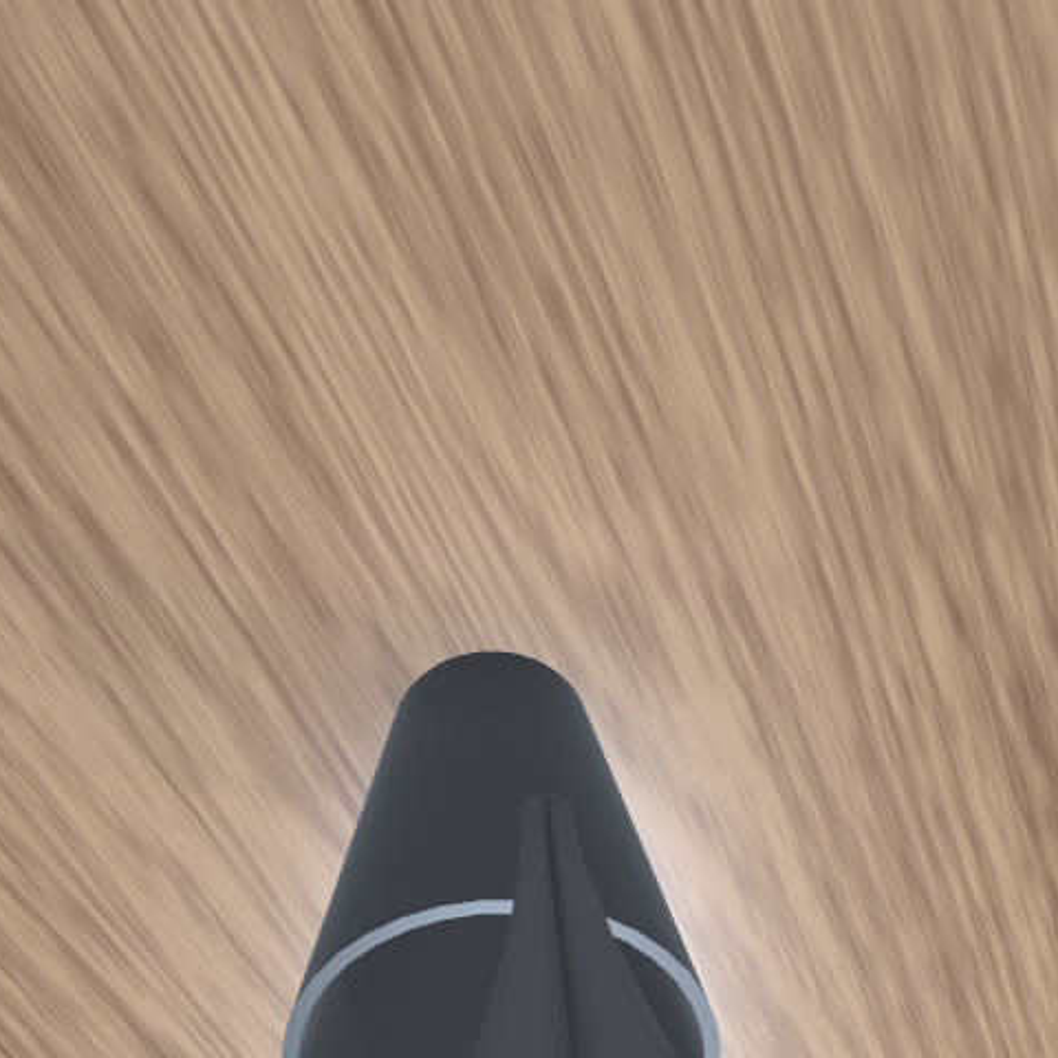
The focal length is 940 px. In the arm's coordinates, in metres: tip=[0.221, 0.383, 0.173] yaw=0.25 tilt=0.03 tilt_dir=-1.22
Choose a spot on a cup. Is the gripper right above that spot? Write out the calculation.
Cup: at (468, 862)
Where the gripper would land: (509, 488)
Gap right in the image ≈ -0.011 m
Gap up in the image ≈ -0.038 m
Image right, in the arm's axes = (cos(yaw), sin(yaw)) = (cos(0.25), sin(0.25)) = (0.969, 0.247)
Image up, in the arm's axes = (-sin(yaw), cos(yaw)) = (-0.247, 0.969)
Move = gap right × image right + gap up × image up = -0.011 × (0.969, 0.247) + (-0.038) × (-0.247, 0.969) = (-0.001, -0.040) m
Goal = tip + move = (0.221, 0.383) + (-0.001, -0.040) = (0.220, 0.343) m
Distance to move = √((-0.001)² + (-0.040)²) = 0.040 m
Lined up (within 0.02 m)? 0.040 ≥ 0.02, so no
